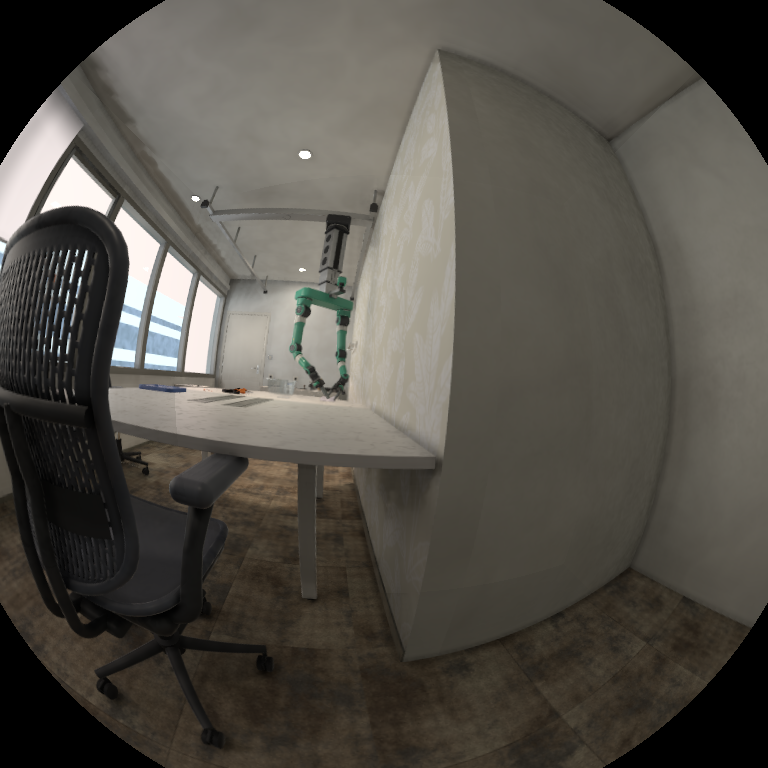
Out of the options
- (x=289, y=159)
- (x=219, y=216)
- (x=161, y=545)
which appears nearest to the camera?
(x=161, y=545)

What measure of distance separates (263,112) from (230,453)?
7.111 feet

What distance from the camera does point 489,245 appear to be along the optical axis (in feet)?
1.81

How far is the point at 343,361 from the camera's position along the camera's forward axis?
2.20 m

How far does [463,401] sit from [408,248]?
0.74m

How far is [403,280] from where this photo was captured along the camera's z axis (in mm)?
1027

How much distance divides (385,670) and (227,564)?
2.717 ft

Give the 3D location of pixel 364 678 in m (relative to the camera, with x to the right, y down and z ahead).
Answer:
(-0.058, 0.879, 0.439)

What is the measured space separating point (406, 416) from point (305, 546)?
584 mm

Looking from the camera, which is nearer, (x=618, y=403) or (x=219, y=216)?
(x=618, y=403)

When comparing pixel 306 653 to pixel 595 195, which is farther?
pixel 595 195

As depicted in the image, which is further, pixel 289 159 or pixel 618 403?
pixel 289 159

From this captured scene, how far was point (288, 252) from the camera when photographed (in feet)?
11.02

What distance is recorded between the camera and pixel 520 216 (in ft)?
1.88

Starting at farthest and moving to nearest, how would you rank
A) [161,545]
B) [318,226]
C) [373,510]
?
[318,226] → [373,510] → [161,545]

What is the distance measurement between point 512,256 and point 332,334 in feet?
14.08

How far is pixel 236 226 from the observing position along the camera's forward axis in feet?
8.34

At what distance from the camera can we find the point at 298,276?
427.6cm

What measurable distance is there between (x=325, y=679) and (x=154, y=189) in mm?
3667

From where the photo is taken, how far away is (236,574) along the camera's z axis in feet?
2.72

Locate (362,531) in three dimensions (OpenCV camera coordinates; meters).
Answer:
(-0.129, 0.887, 1.431)

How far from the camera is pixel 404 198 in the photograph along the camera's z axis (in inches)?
44.77

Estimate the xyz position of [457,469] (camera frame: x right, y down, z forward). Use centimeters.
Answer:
(15.6, 18.2, 53.3)
